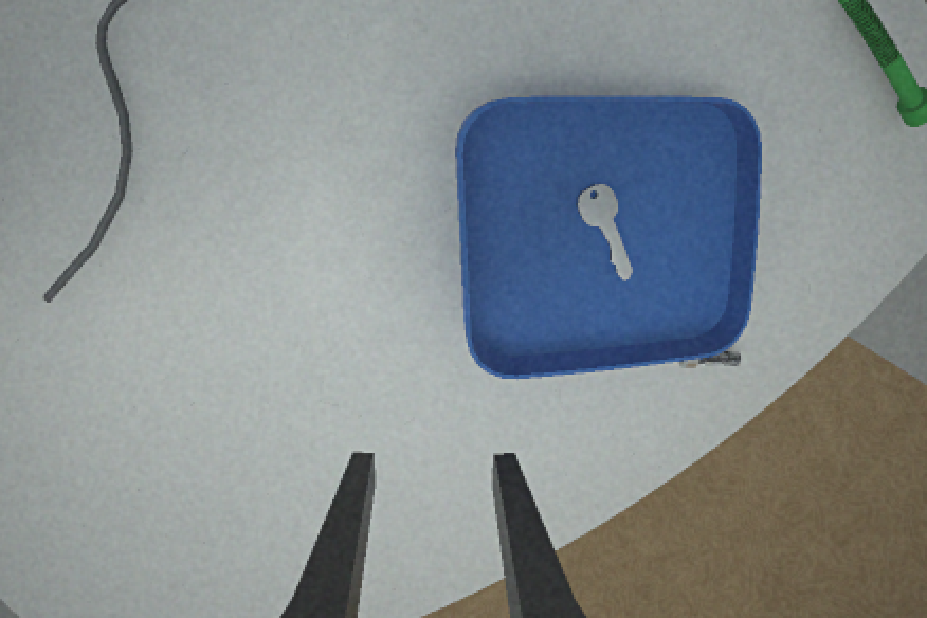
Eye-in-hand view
the tray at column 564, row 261 lateral offset from jaws	right by 6 centimeters
the key vertical displacement from TCP boresight, wrist camera	up by 5 centimeters
the bolt at column 887, row 56 fingertip range	31 centimeters
